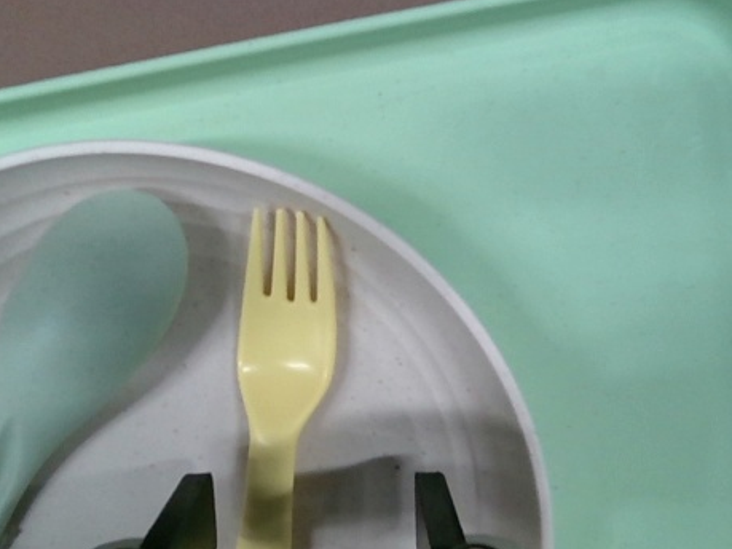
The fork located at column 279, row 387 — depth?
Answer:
15 centimeters, roughly.
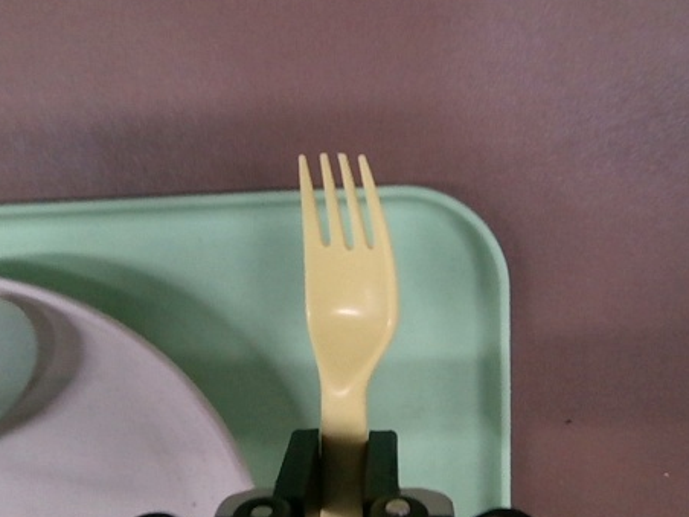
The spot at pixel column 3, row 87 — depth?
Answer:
21 centimeters, roughly.
